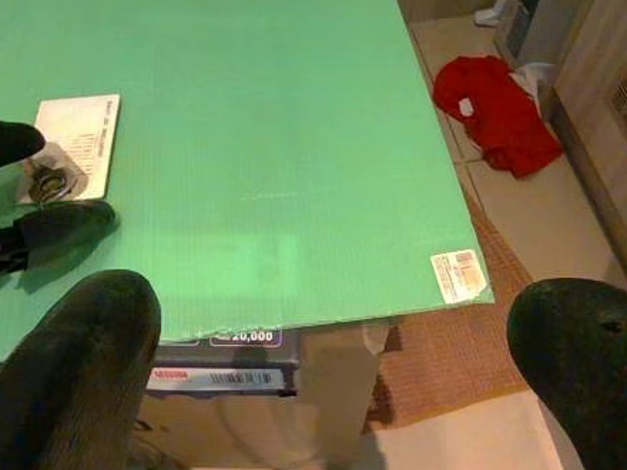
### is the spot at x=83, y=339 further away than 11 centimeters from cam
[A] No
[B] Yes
A

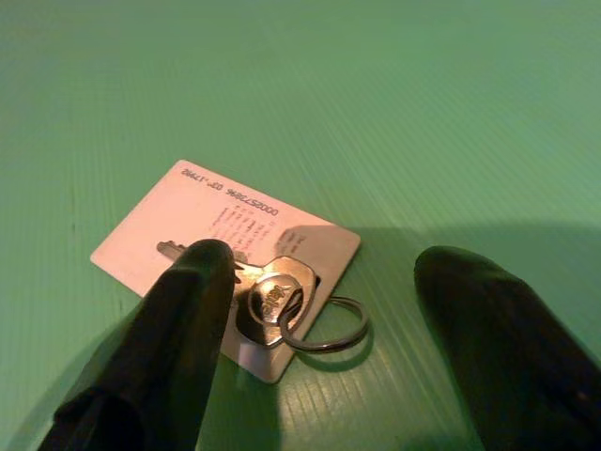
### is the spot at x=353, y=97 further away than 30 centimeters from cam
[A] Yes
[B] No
B

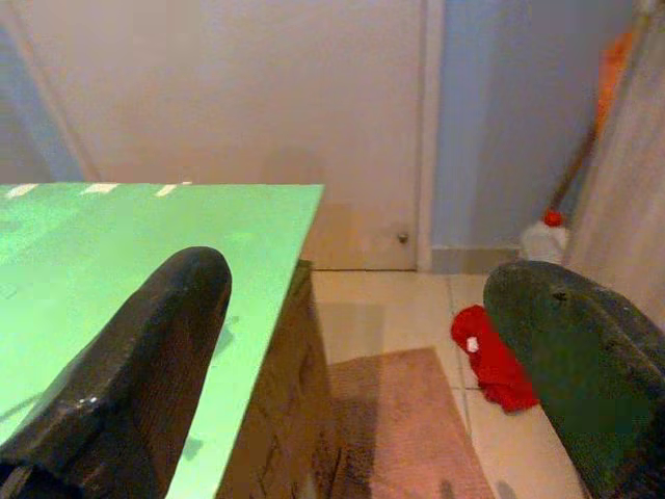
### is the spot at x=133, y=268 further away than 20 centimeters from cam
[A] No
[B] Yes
B

